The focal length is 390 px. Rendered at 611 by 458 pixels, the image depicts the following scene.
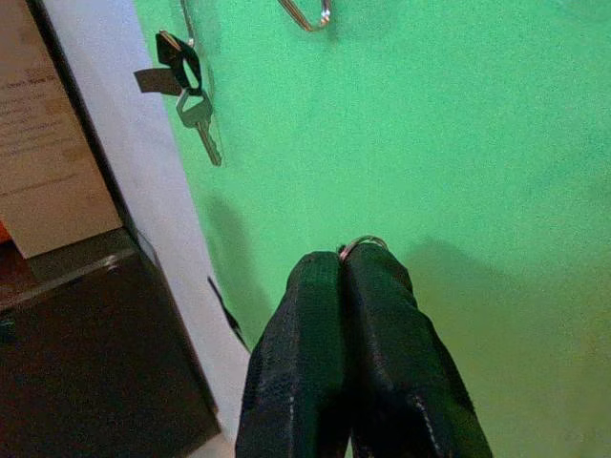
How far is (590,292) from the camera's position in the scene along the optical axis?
78mm

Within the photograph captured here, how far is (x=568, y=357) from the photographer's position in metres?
0.087

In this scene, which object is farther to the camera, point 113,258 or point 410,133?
point 113,258

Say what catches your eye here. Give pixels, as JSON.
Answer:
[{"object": "key ring", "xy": [349, 248]}]

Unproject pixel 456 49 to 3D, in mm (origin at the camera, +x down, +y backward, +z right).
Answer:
(-37, -82, 32)

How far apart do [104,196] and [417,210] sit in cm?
68.7

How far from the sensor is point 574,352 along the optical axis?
86 millimetres

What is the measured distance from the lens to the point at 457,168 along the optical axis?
92 mm

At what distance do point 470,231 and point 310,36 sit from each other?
0.072m

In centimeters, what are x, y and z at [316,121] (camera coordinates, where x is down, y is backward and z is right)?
(-3.5, -13.0, 0.4)

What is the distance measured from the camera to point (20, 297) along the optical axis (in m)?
0.583

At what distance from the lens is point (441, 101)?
8.9 centimetres

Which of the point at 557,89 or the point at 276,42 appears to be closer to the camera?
the point at 557,89

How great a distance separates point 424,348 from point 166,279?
690mm

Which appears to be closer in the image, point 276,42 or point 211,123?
point 276,42

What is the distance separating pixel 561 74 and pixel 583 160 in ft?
0.053

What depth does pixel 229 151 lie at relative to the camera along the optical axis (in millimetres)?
207

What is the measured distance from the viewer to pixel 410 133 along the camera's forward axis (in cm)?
9.9
